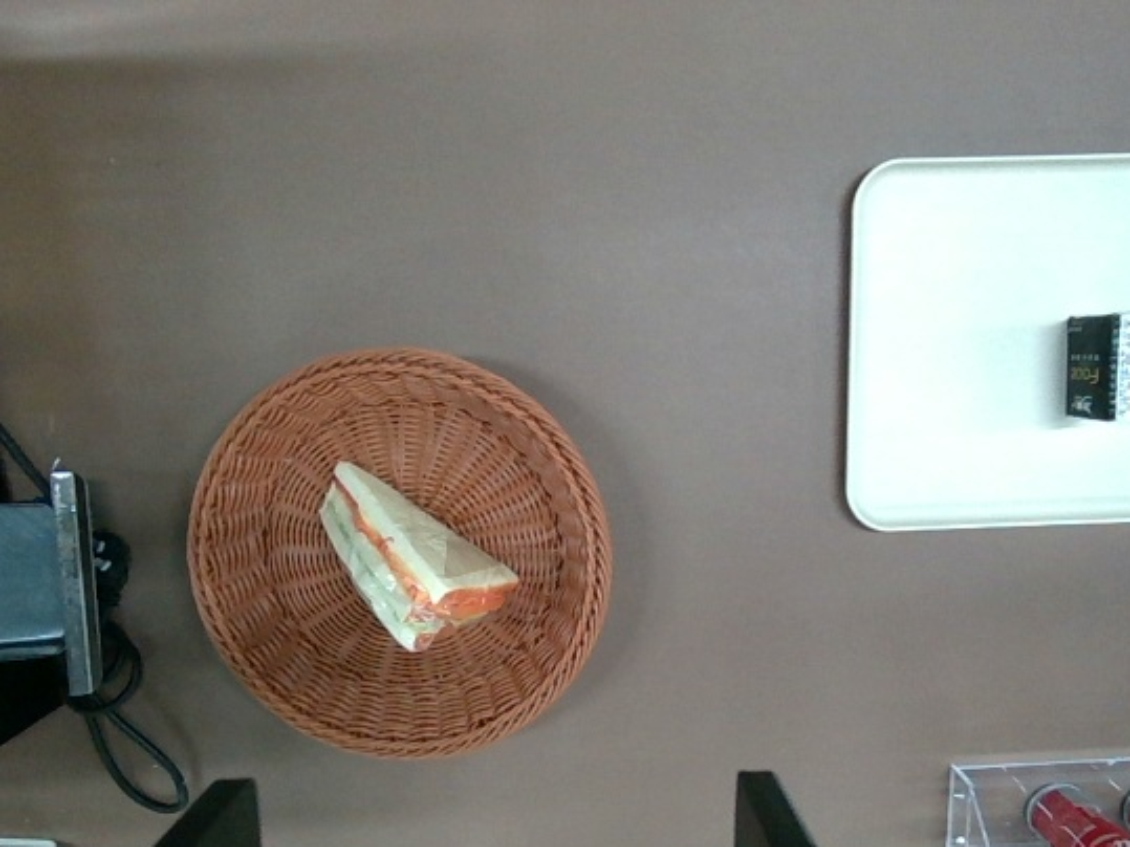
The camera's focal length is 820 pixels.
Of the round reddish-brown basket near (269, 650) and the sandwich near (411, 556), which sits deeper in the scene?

the round reddish-brown basket

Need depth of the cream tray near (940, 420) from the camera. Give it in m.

0.606 m

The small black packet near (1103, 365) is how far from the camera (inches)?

22.0 in

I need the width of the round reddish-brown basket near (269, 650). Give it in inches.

11.5 in

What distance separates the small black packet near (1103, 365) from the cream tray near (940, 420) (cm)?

11.1 cm

